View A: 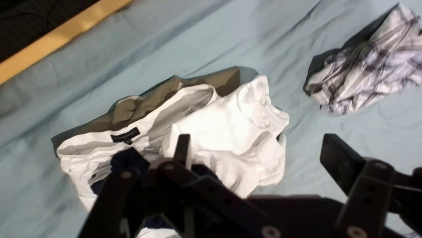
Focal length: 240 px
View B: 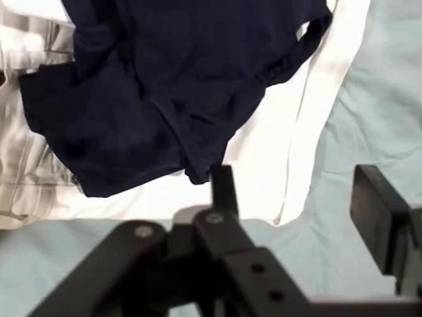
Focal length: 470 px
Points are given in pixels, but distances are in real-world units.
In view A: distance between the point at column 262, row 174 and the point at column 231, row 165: 3.5 inches.
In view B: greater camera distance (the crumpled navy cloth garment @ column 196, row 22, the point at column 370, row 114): The point at column 370, row 114.
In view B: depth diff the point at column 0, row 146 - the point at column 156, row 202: -3.3 inches.
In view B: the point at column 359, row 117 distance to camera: 22.4 inches.
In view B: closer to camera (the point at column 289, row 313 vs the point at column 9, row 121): The point at column 289, row 313.
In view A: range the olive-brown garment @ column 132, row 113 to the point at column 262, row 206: 18.5 inches.
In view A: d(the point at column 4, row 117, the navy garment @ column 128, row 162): 9.5 inches.
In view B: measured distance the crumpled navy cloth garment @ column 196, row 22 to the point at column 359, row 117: 13.3 inches.
